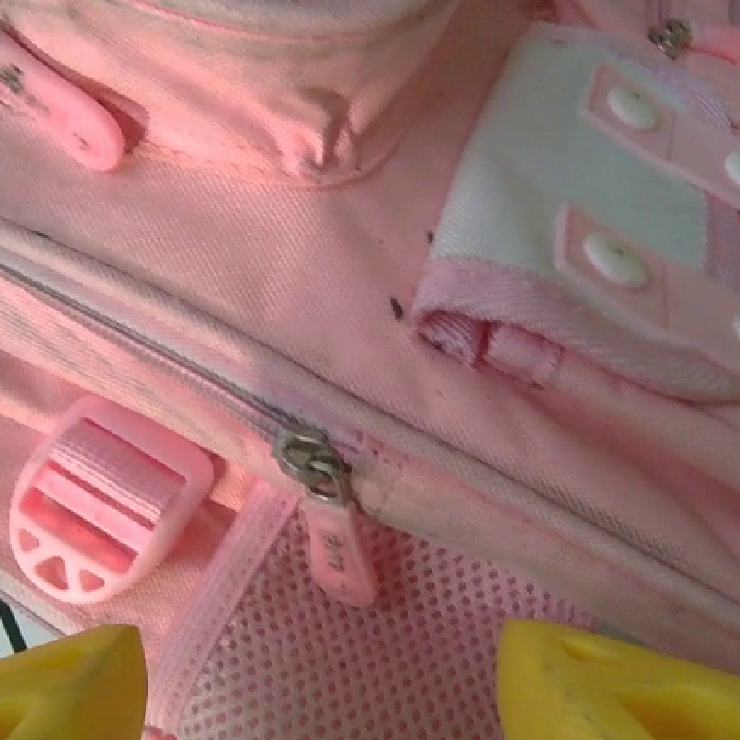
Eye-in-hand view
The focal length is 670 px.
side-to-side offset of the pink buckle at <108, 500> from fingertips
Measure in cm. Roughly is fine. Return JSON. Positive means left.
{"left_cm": 4}

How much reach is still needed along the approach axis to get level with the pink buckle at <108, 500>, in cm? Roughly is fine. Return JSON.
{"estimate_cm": 4}

